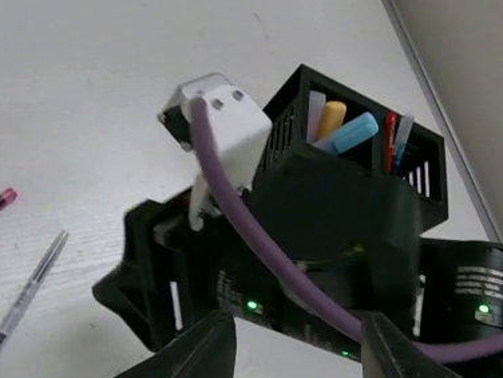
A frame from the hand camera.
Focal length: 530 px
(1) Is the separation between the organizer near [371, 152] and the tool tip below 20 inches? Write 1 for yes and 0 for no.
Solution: 1
